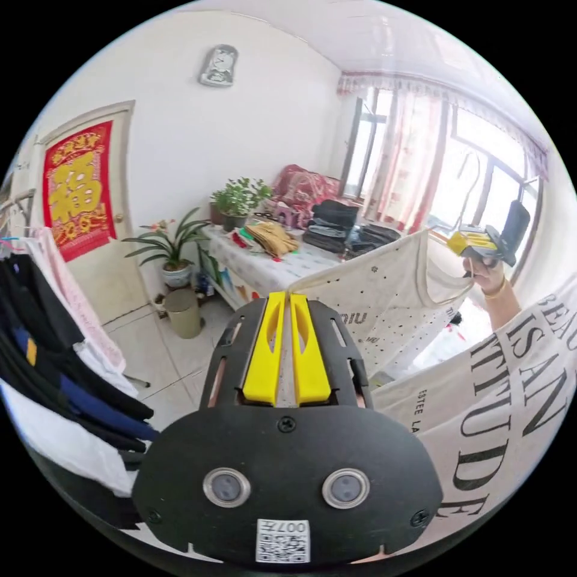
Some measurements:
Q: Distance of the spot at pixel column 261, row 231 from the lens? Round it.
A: 98 centimeters or so.
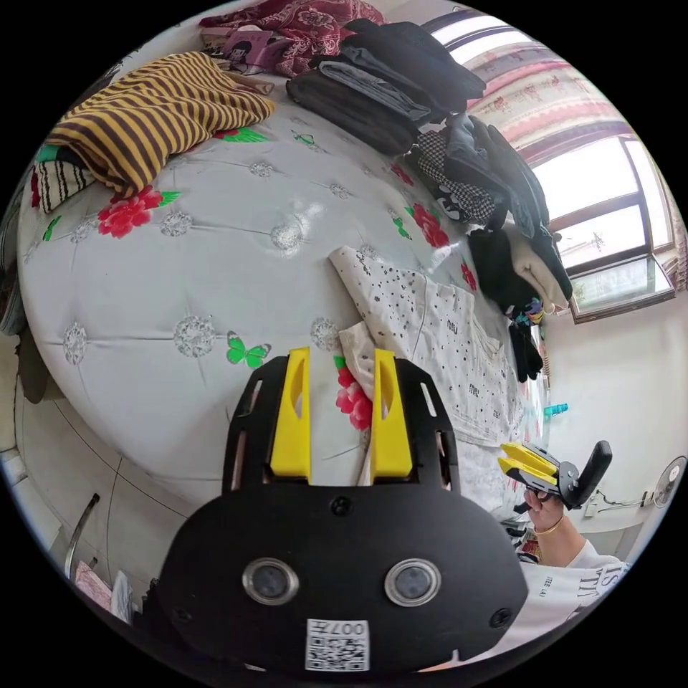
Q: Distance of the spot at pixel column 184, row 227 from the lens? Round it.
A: 13 centimeters or so.
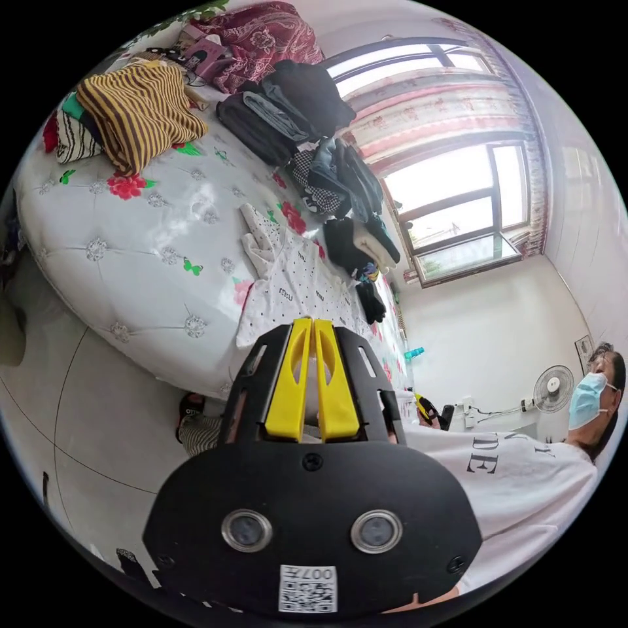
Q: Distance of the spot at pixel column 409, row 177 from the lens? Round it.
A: 151 centimeters or so.
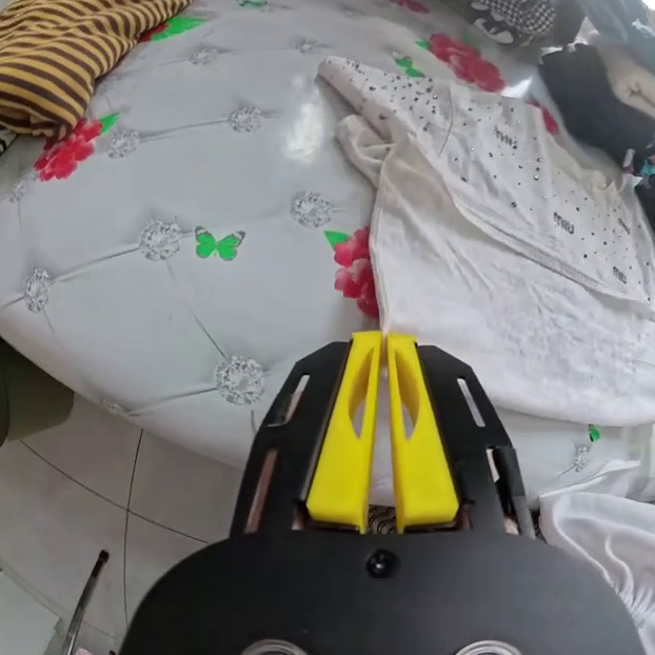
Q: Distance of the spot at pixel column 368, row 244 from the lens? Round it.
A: 24 centimeters or so.
